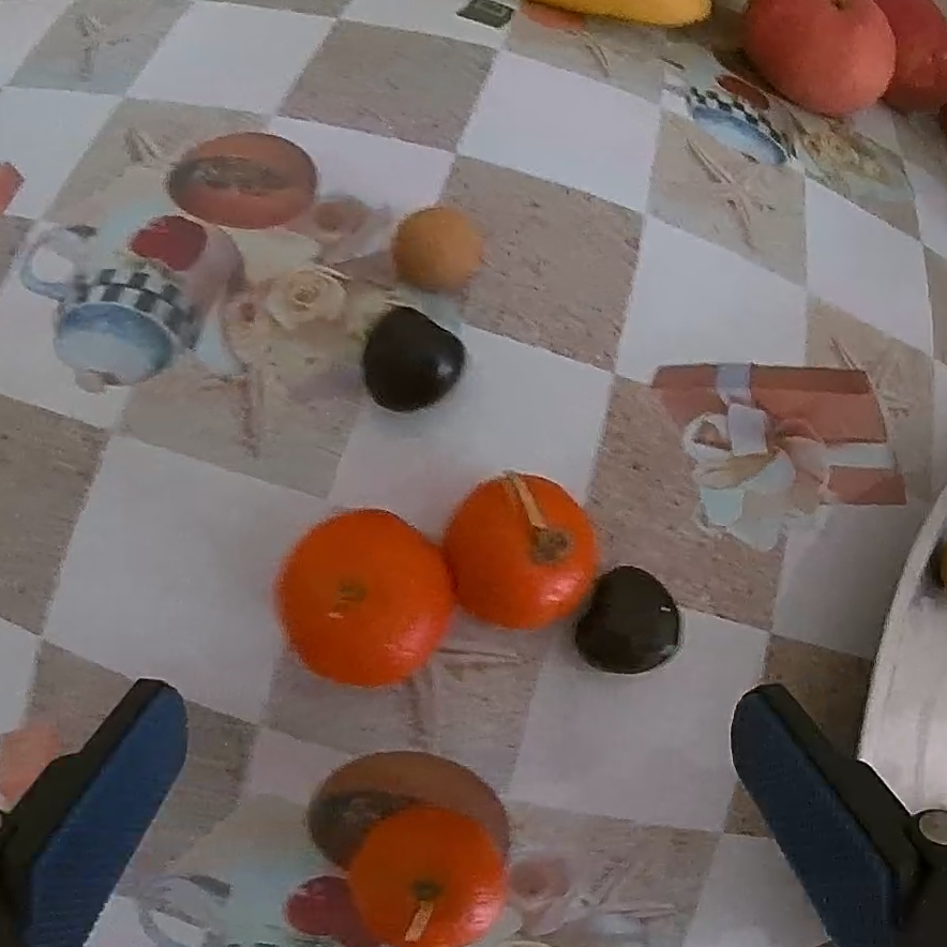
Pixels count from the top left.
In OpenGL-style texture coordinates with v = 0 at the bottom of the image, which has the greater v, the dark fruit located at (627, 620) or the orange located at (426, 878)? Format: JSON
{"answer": "the dark fruit"}

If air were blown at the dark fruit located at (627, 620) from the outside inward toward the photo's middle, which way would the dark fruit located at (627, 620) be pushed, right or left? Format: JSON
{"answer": "left"}

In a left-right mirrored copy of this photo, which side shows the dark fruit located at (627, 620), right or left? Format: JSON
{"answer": "left"}

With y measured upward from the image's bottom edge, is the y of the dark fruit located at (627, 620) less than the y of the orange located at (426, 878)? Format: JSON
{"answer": "no"}

